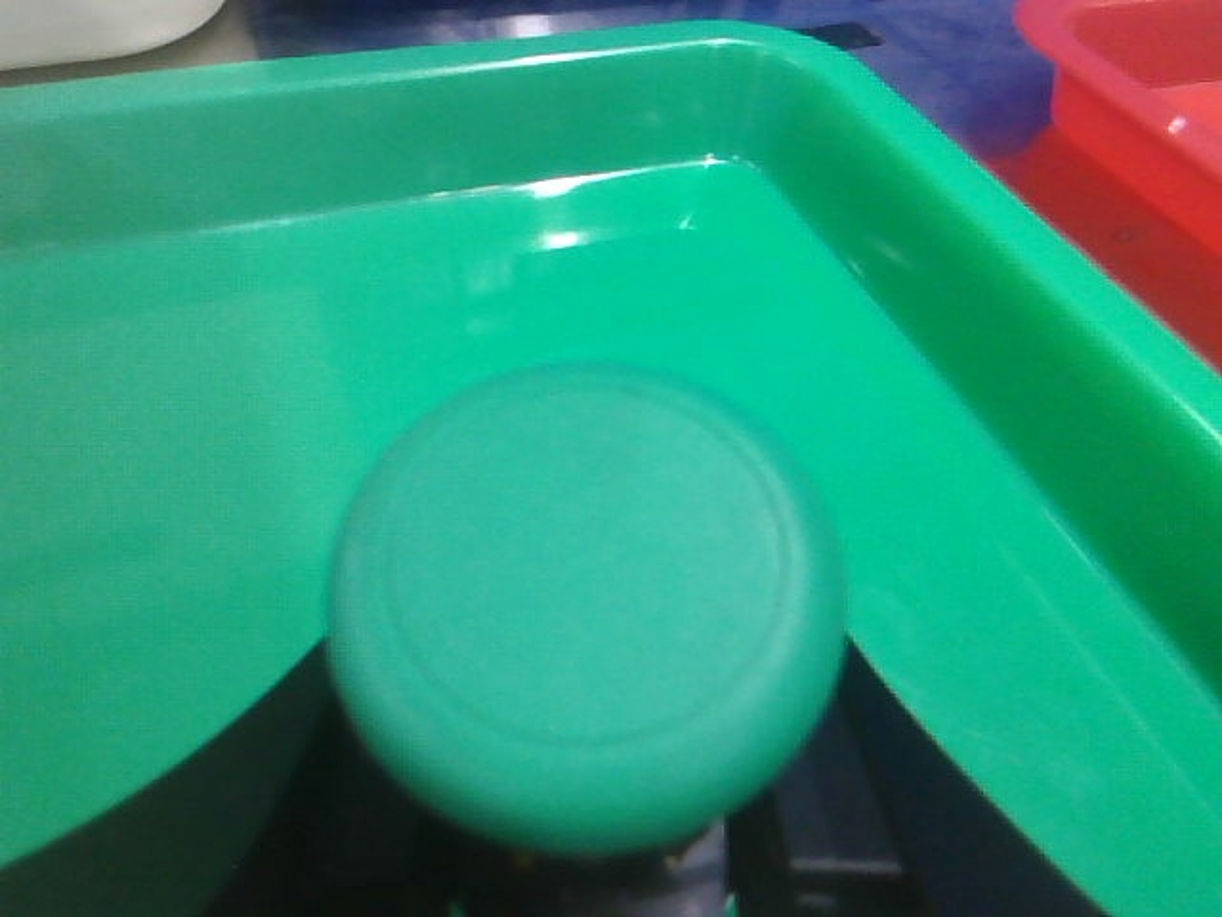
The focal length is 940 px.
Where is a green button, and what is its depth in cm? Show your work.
Location: (587, 640)
Opposite edges: (335, 609), (841, 609)
Size in the image = 841 - 335 = 506 px
Physical size ≈ 3.7 cm
Depth = focal length * physical size / size in the image = 940 * 3.7 / 506 = 6.9 cm
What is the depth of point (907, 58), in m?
0.318
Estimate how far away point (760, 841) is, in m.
0.075
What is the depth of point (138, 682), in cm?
14.9
